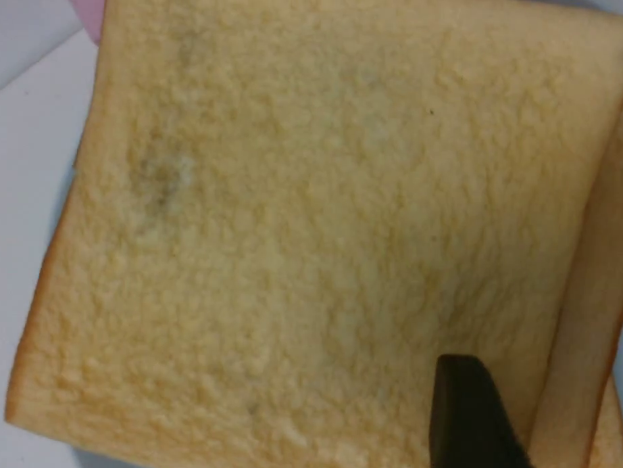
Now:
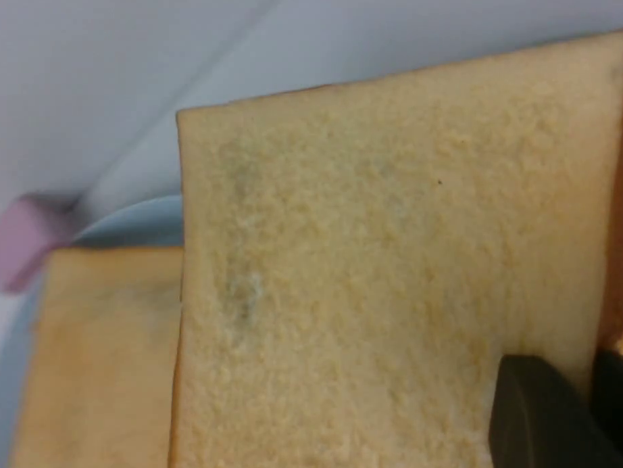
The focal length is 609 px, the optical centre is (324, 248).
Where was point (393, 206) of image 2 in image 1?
moved
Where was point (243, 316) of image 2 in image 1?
moved
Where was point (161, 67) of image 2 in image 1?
out of view
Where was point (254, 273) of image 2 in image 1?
moved
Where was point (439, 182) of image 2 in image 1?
moved
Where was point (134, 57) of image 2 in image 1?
out of view
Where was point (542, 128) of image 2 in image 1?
moved
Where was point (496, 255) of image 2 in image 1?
moved
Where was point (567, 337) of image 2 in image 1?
moved
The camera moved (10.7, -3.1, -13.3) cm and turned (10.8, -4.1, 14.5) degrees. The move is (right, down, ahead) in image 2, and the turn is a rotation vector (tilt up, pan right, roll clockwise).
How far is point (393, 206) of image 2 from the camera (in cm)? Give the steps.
Same point in image 1: it moved, so can't triangulate
Depth: about 13.0 cm
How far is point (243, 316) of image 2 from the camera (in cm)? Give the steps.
Same point in image 1: it moved, so can't triangulate
Depth: about 14.2 cm
